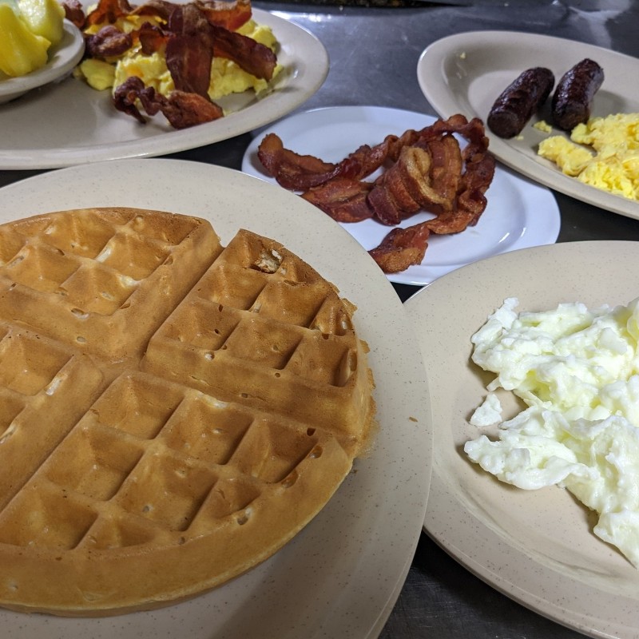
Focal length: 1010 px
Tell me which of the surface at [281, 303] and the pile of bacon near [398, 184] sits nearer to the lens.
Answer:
The surface at [281, 303].
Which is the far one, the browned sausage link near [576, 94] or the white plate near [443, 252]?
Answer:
The browned sausage link.
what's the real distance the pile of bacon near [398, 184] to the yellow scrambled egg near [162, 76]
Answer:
Roughly 185mm.
